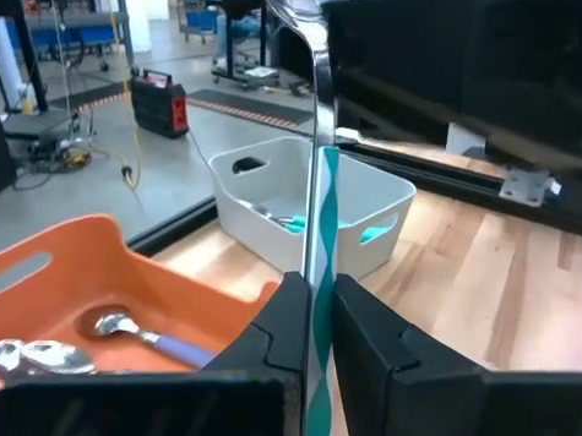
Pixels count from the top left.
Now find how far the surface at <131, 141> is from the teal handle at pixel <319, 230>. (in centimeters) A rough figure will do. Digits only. 317
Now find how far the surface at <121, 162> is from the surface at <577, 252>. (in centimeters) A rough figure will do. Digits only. 267
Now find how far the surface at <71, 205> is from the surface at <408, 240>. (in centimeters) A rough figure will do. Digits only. 215
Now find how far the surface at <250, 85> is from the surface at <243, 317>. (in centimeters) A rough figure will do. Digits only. 463
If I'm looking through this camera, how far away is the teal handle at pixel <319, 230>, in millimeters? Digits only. 97
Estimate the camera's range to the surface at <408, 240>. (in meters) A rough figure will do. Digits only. 0.46
